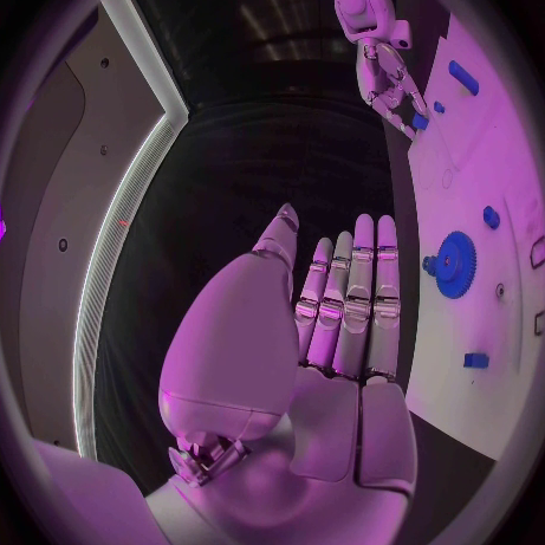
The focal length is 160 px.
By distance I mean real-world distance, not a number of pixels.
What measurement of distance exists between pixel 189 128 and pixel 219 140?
53.0 centimetres

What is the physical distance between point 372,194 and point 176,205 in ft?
3.418

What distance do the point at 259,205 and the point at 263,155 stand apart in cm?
27.3

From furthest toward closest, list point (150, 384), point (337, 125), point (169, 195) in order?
point (169, 195), point (337, 125), point (150, 384)

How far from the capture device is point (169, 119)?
1.012 meters

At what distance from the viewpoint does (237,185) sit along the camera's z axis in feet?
2.466

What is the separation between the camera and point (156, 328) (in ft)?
2.160

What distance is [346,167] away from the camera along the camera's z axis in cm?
64.0

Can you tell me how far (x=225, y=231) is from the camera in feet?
2.280

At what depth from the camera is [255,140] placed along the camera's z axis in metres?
0.818

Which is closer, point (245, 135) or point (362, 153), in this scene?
point (362, 153)

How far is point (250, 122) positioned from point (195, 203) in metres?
0.580

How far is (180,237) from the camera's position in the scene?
2.484 feet

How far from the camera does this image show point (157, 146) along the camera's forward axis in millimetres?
997

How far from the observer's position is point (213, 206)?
29.60 inches

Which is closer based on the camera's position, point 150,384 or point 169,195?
point 150,384

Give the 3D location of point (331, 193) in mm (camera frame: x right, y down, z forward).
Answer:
(250, -269, 622)

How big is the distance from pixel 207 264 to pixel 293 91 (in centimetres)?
118.4

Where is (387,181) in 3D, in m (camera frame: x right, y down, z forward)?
(0.525, -0.333, 0.576)

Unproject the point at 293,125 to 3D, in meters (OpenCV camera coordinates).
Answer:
(0.124, -0.690, 0.788)

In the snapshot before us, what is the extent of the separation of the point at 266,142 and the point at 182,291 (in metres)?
0.769

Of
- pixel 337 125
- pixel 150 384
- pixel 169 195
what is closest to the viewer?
pixel 150 384

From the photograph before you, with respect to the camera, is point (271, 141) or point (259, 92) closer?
point (271, 141)
